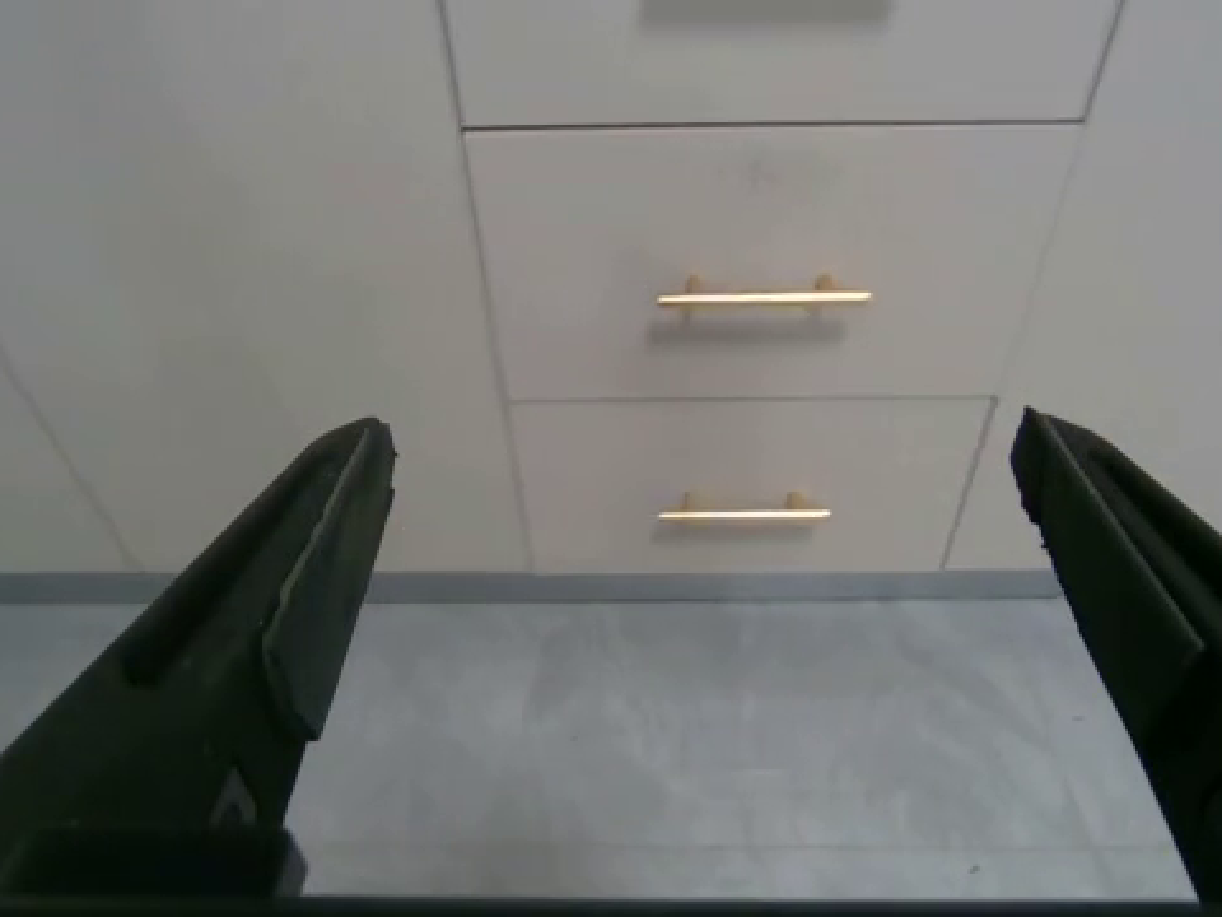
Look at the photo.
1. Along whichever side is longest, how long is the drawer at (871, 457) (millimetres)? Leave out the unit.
436
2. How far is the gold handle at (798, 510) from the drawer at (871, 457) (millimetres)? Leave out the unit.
92
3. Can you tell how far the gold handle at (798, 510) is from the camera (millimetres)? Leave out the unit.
839
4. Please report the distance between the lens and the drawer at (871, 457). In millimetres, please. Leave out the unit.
802
